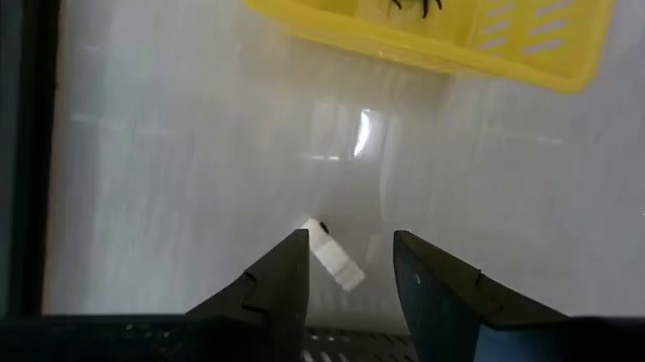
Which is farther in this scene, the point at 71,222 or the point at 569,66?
the point at 71,222

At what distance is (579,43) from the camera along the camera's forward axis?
109 mm

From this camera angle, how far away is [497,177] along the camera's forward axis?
0.171 metres

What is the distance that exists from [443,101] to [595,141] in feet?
0.295

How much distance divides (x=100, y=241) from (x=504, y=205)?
190 millimetres

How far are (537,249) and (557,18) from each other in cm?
11.6

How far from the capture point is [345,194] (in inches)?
6.22

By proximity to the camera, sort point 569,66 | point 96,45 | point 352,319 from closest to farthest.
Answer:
point 569,66 < point 96,45 < point 352,319

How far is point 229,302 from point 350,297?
0.368 feet

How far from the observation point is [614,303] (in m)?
0.192

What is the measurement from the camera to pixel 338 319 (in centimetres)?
16.4

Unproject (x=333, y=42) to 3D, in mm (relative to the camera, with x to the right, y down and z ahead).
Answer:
(5, -57, 141)

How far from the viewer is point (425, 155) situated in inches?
6.41

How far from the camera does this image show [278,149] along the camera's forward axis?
0.151 metres

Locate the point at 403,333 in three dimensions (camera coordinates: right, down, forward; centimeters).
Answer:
(4.1, 7.7, 17.1)

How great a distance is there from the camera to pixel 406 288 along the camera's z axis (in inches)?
3.67

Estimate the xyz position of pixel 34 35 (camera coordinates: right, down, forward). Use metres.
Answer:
(-0.105, -0.053, 0.124)

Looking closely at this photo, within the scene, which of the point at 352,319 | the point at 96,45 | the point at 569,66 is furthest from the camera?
the point at 352,319

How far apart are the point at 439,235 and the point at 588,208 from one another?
0.088m

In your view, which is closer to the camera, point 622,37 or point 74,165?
point 74,165

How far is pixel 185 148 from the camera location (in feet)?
0.472

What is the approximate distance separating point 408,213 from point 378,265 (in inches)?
1.15

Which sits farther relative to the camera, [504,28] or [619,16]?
[619,16]
